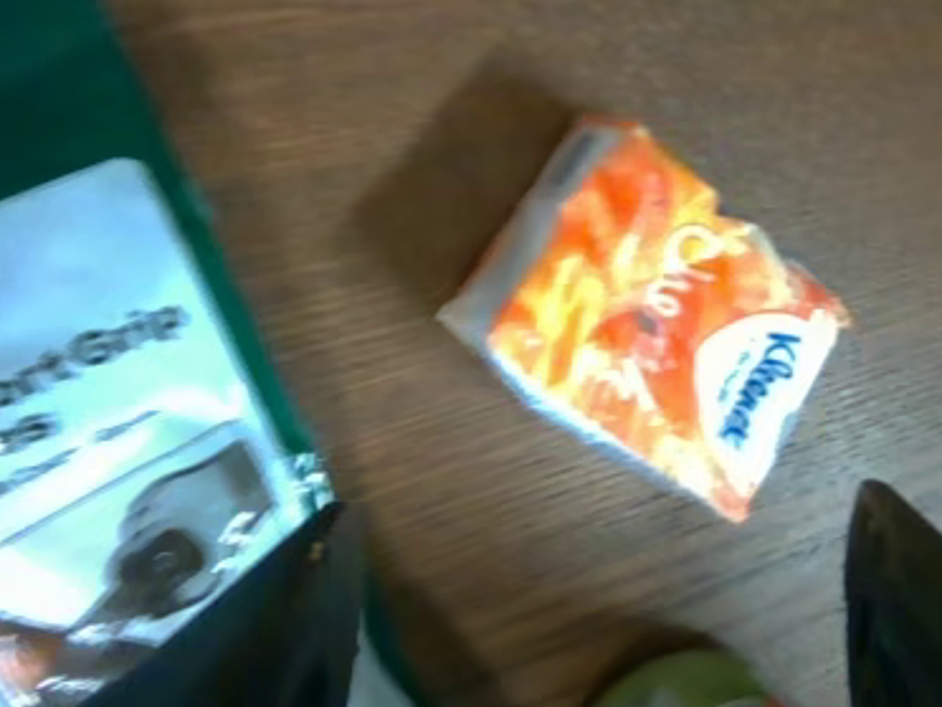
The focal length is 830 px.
Does the packet at (636, 307) fit in 0.09 m of space side to side? (yes/no)
yes
distance from camera to the packet at (636, 307)?
0.154 m
Please estimate the real-world length of the packet at (636, 307), taking its longest visible dimension.
0.072 m
